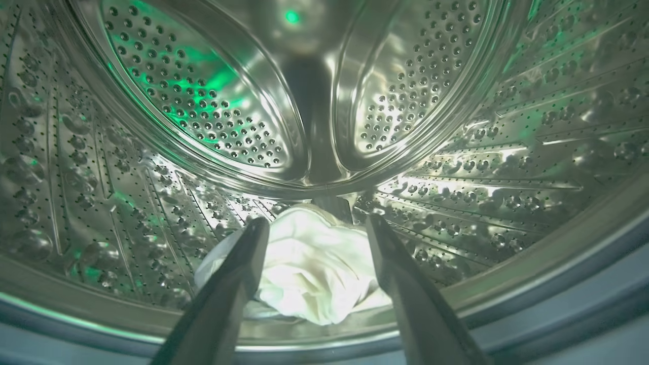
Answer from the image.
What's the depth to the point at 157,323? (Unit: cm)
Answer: 15.9
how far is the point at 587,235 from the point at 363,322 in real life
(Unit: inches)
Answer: 5.2
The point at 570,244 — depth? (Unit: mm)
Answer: 106
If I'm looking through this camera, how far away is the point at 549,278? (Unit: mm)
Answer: 107
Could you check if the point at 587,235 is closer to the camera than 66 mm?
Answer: Nope
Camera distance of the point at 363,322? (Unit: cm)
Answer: 16.7
